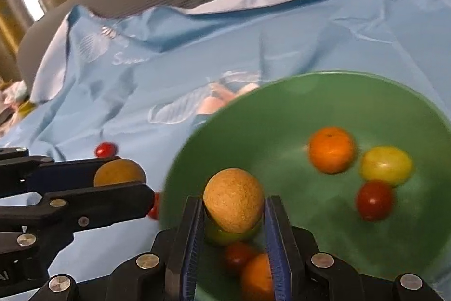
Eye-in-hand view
(1) In the real world, how wide is the yellow-green fruit seen at (234, 198) (cm)? Leave out the unit.
Solution: 2.3
(2) How far back from the lens is the green bowl (cm)? Leave out the unit.
Solution: 27.3
